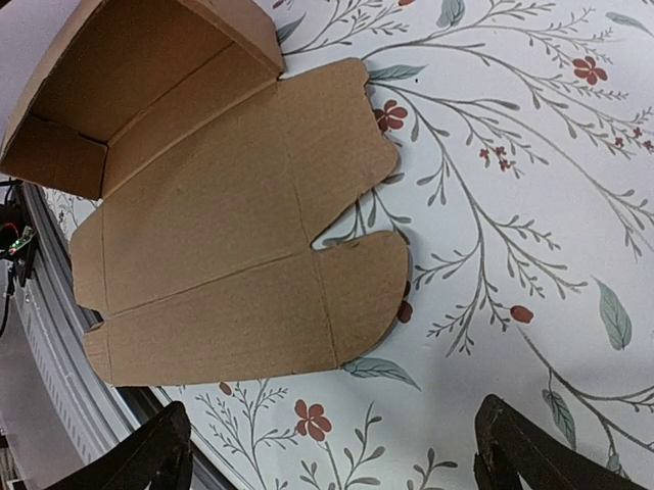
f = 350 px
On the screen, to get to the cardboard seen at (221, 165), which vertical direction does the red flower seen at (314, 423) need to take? Up
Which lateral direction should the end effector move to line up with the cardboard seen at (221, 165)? Left
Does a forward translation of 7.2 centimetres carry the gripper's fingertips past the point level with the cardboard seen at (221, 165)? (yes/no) No
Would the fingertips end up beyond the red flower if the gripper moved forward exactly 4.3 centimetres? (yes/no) Yes
